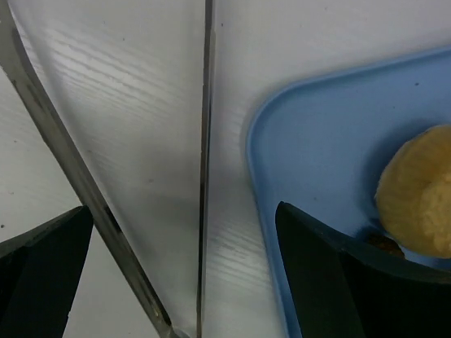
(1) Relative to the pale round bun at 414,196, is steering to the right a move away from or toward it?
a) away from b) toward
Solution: b
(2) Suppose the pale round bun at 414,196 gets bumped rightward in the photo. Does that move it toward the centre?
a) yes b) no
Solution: b
